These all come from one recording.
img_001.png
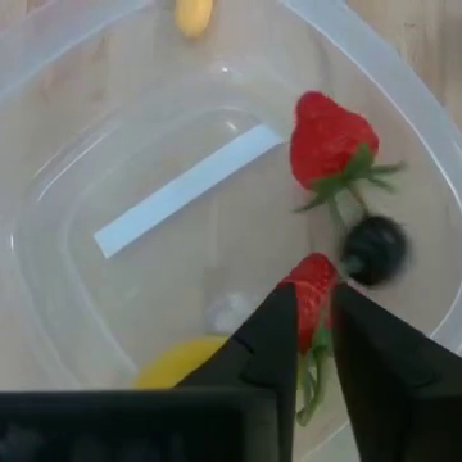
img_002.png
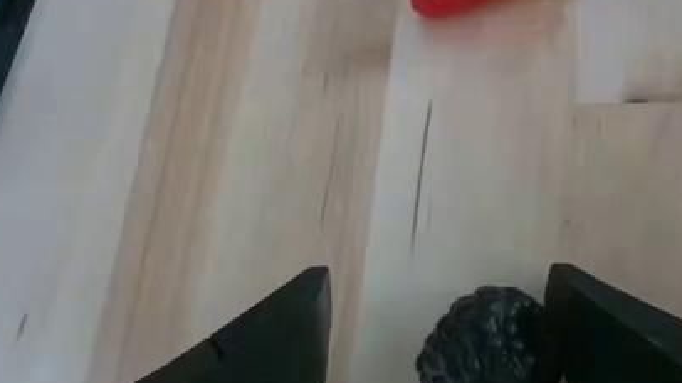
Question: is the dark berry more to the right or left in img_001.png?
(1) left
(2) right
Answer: 2

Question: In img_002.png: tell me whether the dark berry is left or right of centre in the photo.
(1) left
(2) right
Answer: 2

